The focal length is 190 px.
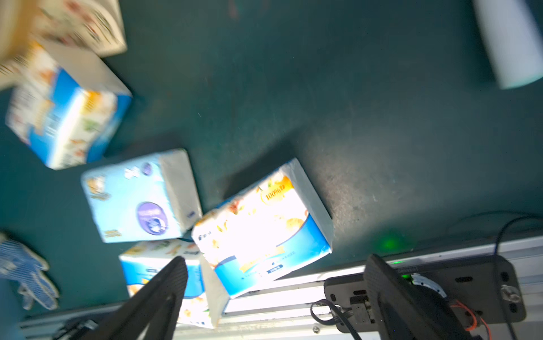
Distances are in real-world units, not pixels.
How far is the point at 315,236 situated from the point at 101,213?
290 mm

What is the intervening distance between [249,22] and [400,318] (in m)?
0.279

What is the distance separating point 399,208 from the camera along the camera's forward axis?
0.226 meters

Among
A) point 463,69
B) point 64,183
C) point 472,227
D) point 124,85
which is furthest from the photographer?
point 64,183

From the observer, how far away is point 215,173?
0.279 m

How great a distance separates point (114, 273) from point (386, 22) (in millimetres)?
573

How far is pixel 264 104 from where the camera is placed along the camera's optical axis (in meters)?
0.244

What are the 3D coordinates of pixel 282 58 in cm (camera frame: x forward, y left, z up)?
(23.0, -1.3, 11.5)

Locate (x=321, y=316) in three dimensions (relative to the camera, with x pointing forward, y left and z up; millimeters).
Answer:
(269, -71, -205)

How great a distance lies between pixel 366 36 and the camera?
0.205 m

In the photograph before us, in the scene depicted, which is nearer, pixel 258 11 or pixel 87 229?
pixel 258 11

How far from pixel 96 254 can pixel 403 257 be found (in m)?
0.530

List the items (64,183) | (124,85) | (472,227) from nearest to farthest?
(472,227) → (124,85) → (64,183)

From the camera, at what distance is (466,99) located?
193 millimetres

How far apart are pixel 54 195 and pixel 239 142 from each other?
0.412 metres

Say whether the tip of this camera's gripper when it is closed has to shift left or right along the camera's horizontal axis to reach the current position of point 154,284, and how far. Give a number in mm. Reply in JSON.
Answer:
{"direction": "left", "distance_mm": 48}

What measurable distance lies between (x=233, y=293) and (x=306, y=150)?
17.6 centimetres

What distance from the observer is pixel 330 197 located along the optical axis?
0.800 ft

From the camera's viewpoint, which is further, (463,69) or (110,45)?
(110,45)

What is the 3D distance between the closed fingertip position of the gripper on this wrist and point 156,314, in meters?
0.053

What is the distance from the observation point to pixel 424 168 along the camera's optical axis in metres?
0.212

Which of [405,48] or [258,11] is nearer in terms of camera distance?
[405,48]

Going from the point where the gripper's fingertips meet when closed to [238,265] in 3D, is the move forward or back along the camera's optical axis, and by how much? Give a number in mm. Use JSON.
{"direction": "forward", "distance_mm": 106}

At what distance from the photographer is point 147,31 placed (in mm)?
267

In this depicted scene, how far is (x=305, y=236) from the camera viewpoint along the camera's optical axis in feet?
0.598

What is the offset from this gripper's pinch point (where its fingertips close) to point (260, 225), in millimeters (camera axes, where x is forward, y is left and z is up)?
(93, 12, -9)

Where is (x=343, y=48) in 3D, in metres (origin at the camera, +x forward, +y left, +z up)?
(0.212, -0.080, 0.117)
